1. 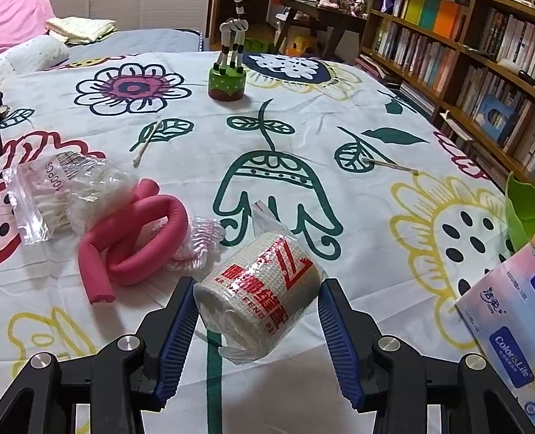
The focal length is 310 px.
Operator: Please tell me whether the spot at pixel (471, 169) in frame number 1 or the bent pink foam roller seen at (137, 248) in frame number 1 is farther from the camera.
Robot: the spot at pixel (471, 169) in frame number 1
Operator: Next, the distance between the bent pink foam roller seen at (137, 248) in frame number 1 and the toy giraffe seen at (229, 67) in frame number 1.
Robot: 26.1 cm
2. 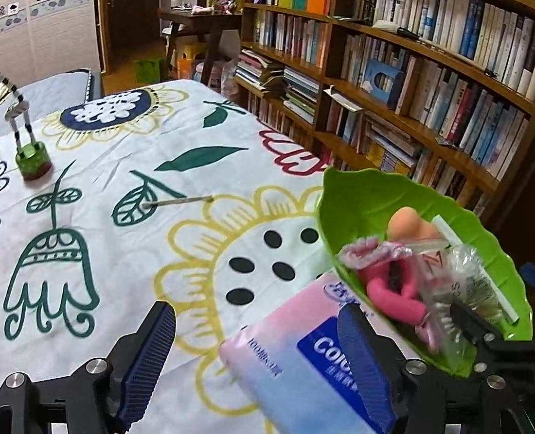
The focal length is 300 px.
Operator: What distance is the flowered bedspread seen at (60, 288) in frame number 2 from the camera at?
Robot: 19.6 cm
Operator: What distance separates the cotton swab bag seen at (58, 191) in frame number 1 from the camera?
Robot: 16.9 cm
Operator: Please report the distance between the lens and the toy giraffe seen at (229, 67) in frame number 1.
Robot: 33.6 cm
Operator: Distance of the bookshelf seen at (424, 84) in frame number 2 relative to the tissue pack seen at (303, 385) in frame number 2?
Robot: 94.4 cm
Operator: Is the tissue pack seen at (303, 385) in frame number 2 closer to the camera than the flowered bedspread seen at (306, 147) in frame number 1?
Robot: yes
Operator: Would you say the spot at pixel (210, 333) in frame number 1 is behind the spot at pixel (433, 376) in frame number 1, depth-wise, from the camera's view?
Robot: yes
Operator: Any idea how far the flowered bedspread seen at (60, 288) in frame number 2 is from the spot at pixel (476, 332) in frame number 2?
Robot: 31.0 cm
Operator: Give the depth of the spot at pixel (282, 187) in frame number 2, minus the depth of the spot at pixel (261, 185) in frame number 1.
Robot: 7.1 cm
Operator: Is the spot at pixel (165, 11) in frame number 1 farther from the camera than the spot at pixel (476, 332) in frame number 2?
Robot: yes
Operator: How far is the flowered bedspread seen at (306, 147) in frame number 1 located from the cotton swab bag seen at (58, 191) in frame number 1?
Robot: 22.3 cm
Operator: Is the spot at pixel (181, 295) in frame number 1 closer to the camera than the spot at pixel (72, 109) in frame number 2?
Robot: yes
